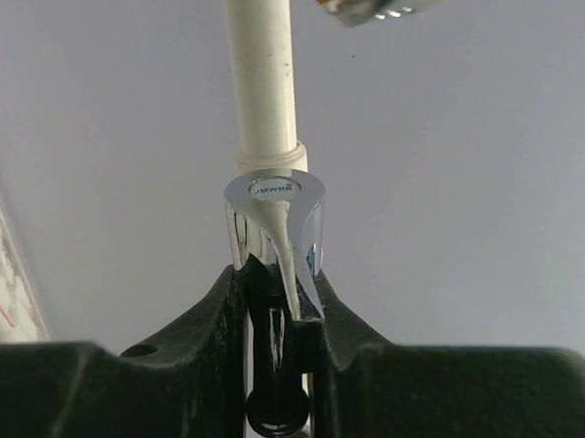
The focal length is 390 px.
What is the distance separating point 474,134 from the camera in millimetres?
518

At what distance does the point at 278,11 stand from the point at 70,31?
1.477 ft

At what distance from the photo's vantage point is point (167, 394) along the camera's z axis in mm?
45

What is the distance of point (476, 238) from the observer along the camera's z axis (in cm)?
57.6

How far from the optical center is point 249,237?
0.110 metres

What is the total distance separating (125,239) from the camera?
56.1 cm

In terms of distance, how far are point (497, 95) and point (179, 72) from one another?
1.333ft

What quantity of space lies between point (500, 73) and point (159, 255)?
0.524 metres

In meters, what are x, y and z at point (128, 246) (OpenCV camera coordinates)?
(-0.238, 0.041, 0.565)

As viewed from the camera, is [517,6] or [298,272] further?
[517,6]

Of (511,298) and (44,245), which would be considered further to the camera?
(511,298)

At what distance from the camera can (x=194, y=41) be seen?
47.4 cm

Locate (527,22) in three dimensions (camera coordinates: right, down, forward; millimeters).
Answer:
(285, -238, 469)

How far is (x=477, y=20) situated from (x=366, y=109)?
0.541 feet

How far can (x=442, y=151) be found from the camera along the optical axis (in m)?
0.526

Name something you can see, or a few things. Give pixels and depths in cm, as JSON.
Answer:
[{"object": "white pipe", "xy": [263, 73], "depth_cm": 13.9}]

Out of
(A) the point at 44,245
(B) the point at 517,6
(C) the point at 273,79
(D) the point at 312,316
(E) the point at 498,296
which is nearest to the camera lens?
(D) the point at 312,316

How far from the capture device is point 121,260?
0.572 metres
